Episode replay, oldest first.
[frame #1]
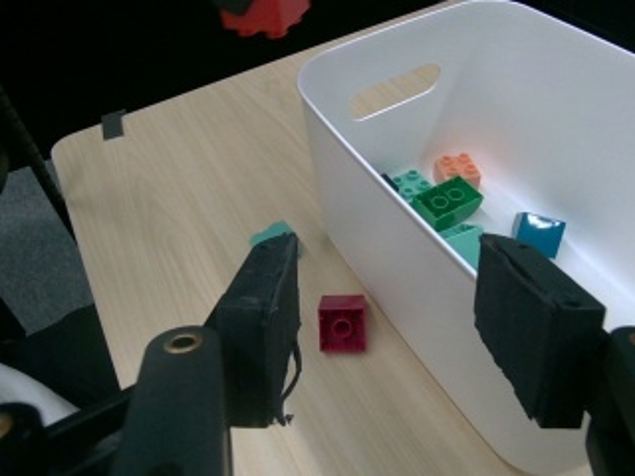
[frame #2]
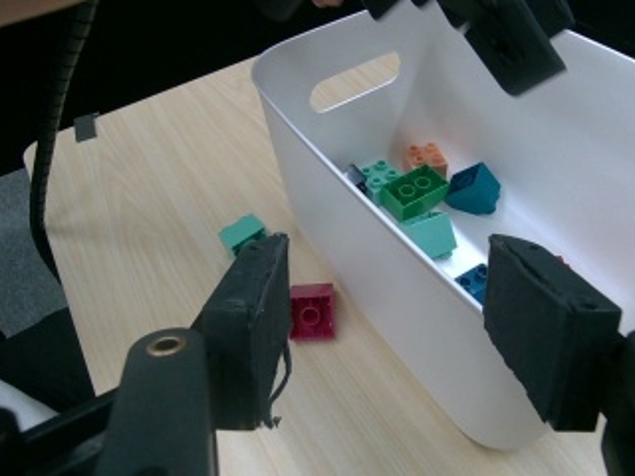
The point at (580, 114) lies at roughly 10.5 in from the camera.
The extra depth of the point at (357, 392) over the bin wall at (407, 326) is 2.1 in.
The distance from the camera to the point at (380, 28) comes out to 11.9 in.
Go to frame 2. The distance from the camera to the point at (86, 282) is 14.3 in.
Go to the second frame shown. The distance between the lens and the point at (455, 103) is 13.9 in.
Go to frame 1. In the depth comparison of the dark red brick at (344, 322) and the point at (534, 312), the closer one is the point at (534, 312).
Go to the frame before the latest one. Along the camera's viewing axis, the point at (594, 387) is 2.6 in out.
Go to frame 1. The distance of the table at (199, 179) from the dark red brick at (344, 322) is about 8.5 in.
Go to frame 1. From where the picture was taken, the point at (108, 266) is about 14.6 in away.
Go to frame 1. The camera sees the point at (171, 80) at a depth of 41.5 in.
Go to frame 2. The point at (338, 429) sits 10.5 in from the camera.
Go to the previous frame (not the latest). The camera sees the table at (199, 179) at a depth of 16.8 in.
